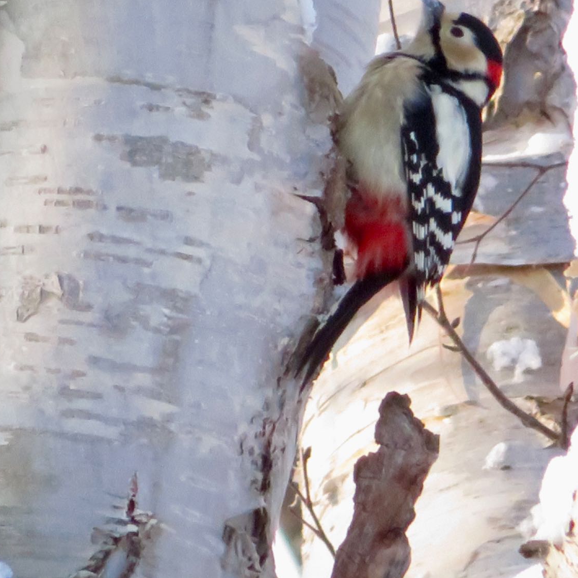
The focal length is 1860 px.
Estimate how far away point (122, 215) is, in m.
0.668
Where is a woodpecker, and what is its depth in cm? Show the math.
Location: (412, 162)
Opposite edges: (310, 377), (456, 13)
Size in pixels = √((456 − 310)² + (377 − 13)²) = 392 px
Physical size ≈ 20.8 cm
Depth = focal length × physical size / size in pixels = 1860 × 20.8 / 392 = 98.7 cm
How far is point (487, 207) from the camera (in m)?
1.060
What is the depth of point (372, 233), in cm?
98.3
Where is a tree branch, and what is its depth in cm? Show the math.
Location: (487, 378)
Opposite edges: (421, 302), (563, 446)
Size in pixels = √((563 − 421)² + (446 − 302)²) = 202 px
Physical size ≈ 10.1 cm
Depth = focal length × physical size / size in pixels = 1860 × 10.1 / 202 = 93.0 cm
